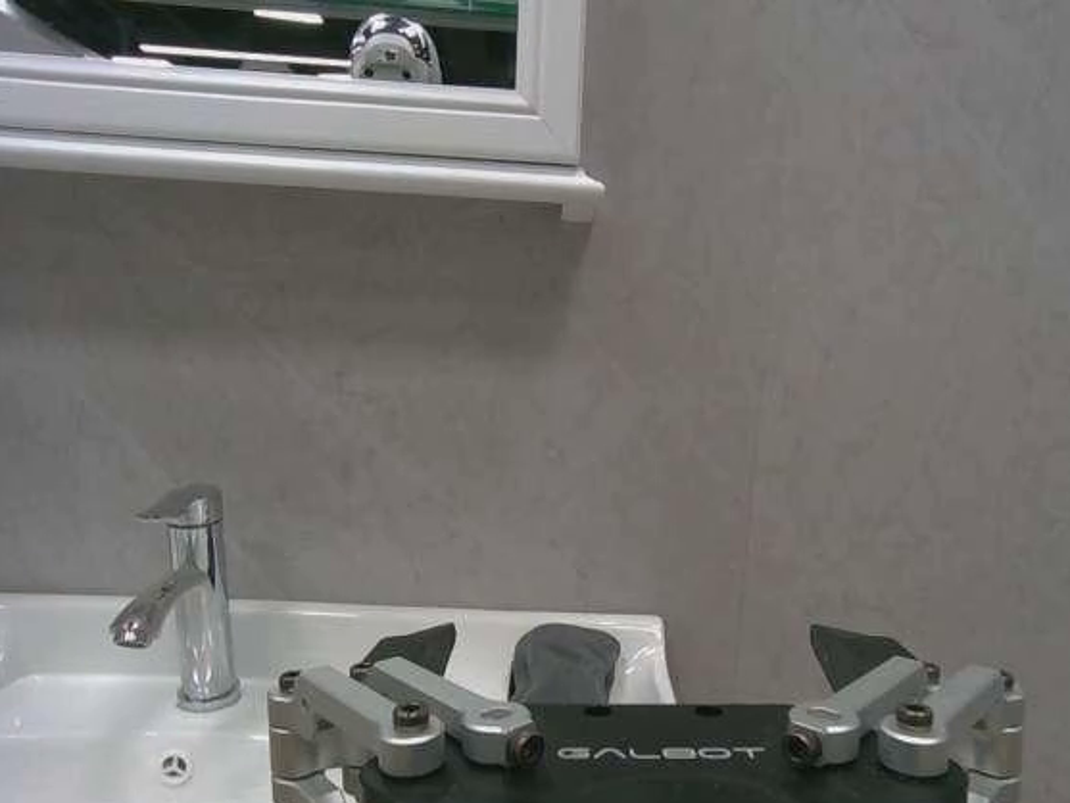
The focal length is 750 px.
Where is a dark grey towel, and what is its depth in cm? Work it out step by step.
Position in the image: (559, 665)
Edge pixels: (511, 664), (617, 664)
Span in pixels = 617 - 511 = 106 px
Actual span ≈ 9.1 cm
Distance from the camera = focal length · actual span / span in pixels = 750 · 9.1 / 106 = 64.4 cm
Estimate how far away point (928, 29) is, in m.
0.650
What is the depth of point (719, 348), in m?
0.689
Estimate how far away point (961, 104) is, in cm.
66.2
